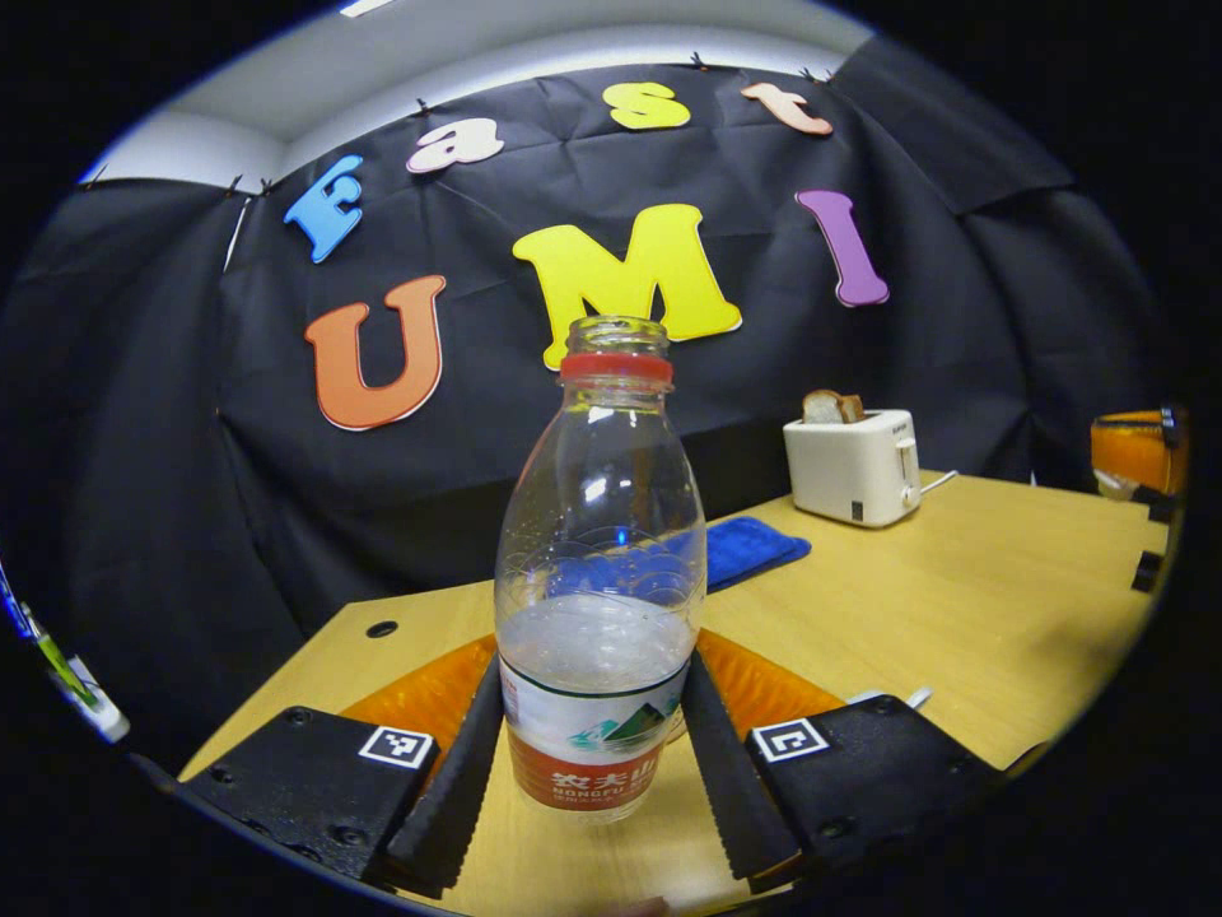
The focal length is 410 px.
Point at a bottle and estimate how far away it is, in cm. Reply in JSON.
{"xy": [601, 549], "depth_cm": 9.0}
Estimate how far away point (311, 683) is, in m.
0.328
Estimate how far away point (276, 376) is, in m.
0.581
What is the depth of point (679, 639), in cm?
9.5
